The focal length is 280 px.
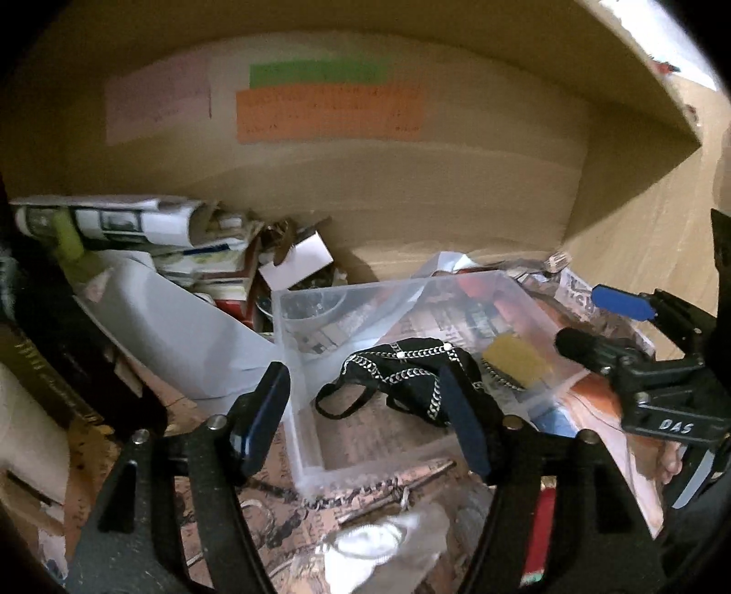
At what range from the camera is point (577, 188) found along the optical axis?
1.197 ft

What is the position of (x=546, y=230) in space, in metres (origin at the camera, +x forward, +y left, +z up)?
(0.410, -0.315, 0.114)

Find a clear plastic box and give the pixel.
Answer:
(297, 366)

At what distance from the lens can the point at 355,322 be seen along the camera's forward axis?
0.986 feet

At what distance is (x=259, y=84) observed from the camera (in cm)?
21.4

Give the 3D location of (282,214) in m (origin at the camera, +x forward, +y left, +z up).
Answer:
(0.315, 0.100, 0.096)

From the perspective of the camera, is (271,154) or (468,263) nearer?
(271,154)

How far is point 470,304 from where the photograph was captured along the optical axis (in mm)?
351

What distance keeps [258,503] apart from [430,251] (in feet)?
1.200

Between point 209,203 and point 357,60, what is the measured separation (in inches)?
8.81

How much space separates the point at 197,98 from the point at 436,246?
0.364 meters

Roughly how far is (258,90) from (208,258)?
0.183m

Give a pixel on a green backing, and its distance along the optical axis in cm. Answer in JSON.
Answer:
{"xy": [514, 363], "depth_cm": 23.9}

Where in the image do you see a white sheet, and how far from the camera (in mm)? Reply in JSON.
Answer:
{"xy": [183, 329], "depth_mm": 200}

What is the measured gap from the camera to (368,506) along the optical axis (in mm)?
168

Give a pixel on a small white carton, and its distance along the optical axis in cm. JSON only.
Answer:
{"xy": [297, 261], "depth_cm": 27.5}

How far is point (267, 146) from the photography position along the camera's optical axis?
0.261m

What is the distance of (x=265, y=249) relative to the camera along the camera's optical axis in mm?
278

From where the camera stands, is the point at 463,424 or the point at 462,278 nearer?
the point at 463,424

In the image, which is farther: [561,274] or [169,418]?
[561,274]

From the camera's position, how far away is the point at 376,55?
217 mm
